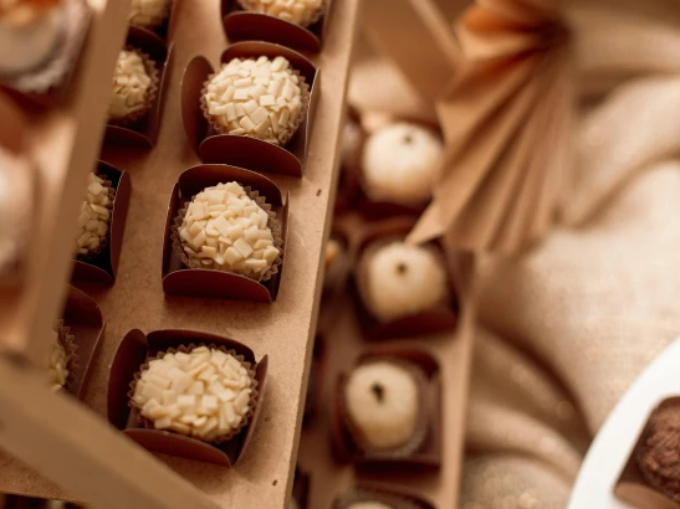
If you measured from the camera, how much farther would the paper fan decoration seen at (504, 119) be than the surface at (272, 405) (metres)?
0.151
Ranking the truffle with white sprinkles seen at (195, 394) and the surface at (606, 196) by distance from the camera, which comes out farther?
surface at (606, 196)
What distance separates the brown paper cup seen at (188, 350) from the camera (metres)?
0.359
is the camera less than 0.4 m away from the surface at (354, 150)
No.
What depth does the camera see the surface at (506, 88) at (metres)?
0.500
